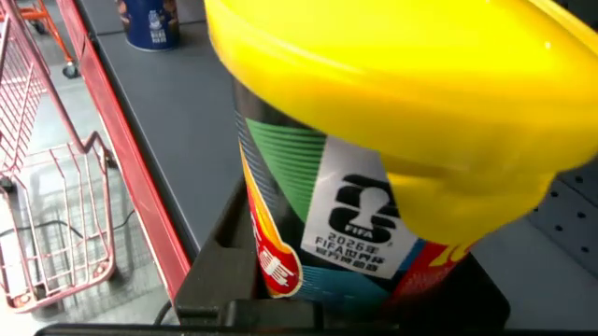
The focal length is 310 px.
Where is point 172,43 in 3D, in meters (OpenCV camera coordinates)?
(-0.160, -0.159, 0.385)

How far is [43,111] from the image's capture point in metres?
1.466

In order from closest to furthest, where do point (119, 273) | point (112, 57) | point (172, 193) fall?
point (172, 193)
point (112, 57)
point (119, 273)

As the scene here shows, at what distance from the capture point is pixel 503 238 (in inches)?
11.25

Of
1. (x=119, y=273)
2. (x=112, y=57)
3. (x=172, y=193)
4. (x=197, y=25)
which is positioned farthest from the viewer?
(x=119, y=273)

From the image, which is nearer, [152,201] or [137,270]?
[152,201]

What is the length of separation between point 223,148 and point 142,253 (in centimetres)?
98.6

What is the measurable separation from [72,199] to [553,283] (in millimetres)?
1467

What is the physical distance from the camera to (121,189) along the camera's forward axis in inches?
48.84

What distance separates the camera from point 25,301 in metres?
0.979

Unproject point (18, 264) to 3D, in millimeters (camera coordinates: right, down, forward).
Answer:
(-968, 328, 1053)

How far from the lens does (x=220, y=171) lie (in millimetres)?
284

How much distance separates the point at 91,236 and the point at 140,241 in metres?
0.191

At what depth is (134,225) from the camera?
115.2 centimetres

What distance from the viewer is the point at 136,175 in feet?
0.924

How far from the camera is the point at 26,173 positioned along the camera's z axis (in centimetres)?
125.1

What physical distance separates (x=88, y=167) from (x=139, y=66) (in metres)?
1.162

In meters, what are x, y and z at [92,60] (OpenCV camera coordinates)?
(-0.250, -0.131, 0.367)

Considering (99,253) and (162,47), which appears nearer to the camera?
(162,47)

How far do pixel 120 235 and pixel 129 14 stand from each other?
1.012 meters

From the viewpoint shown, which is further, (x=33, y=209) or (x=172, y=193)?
(x=33, y=209)

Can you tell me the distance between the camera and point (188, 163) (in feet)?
0.927

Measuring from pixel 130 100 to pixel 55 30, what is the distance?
2109 millimetres
